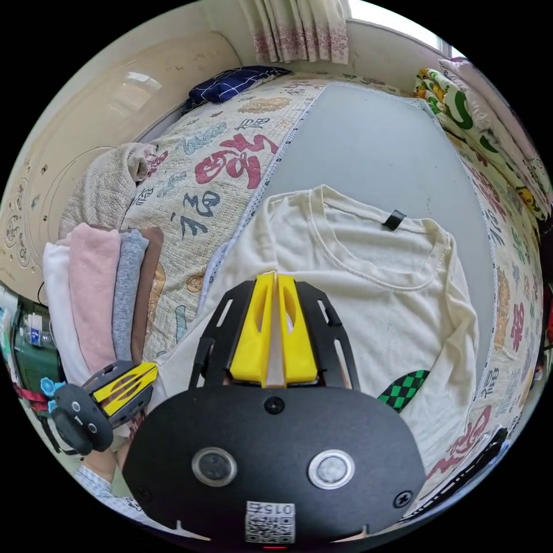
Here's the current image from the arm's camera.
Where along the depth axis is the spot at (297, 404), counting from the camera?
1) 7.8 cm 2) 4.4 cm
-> 2) 4.4 cm
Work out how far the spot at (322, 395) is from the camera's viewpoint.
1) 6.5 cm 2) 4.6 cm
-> 2) 4.6 cm
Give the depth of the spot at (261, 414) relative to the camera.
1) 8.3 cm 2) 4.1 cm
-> 2) 4.1 cm
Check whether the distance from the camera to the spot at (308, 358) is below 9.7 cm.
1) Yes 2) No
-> 1) Yes
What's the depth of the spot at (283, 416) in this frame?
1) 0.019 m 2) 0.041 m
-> 2) 0.041 m
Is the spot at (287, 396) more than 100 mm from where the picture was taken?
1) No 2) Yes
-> 1) No
